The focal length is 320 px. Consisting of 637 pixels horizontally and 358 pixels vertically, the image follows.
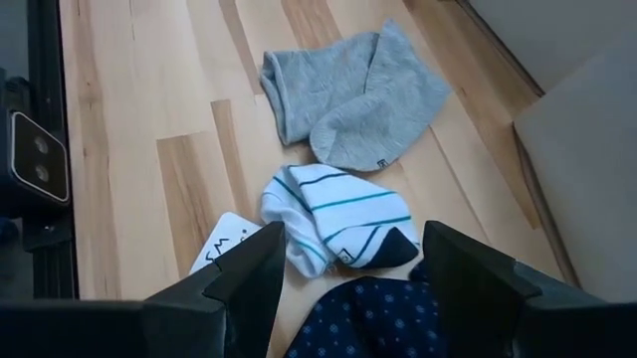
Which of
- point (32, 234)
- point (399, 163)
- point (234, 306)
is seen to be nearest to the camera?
point (234, 306)

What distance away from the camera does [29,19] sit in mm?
251

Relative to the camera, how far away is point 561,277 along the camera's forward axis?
24.5cm

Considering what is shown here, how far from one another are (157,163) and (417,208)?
0.192 metres

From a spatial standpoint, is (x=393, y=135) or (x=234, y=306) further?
(x=393, y=135)

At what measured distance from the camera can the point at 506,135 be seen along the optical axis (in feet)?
0.966

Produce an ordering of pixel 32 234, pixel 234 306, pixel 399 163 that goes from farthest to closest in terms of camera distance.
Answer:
pixel 399 163, pixel 32 234, pixel 234 306

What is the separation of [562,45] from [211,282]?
359 millimetres

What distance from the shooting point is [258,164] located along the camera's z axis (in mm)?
237

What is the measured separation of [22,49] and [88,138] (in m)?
0.096

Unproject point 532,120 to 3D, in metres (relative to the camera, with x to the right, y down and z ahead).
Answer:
(0.181, -0.051, 0.274)

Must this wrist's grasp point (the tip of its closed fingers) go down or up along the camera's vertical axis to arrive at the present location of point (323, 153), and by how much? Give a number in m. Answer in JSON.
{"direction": "up", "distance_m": 0.038}

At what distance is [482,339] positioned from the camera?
0.072 metres

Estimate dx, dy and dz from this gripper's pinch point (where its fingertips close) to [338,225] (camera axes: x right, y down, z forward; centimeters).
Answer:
(0.0, 0.9, 9.3)

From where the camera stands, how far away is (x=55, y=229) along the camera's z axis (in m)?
0.191

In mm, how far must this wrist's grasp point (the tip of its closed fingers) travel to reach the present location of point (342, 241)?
86

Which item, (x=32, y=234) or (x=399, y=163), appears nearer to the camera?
(x=32, y=234)

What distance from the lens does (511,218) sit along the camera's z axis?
0.259 meters

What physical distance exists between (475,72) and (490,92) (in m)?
0.027

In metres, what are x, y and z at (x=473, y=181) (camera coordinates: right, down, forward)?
(0.126, 0.001, 0.267)

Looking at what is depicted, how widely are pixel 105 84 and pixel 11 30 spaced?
0.085 meters

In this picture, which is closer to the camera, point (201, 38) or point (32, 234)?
point (32, 234)

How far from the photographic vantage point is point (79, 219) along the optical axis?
19.9cm

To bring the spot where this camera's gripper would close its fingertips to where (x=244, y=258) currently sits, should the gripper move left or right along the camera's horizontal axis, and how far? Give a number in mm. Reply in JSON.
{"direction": "left", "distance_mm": 29}

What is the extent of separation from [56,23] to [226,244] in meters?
0.230

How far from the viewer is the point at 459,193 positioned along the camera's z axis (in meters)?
0.260

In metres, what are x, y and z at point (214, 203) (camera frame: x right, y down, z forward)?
(-0.073, 0.016, 0.220)
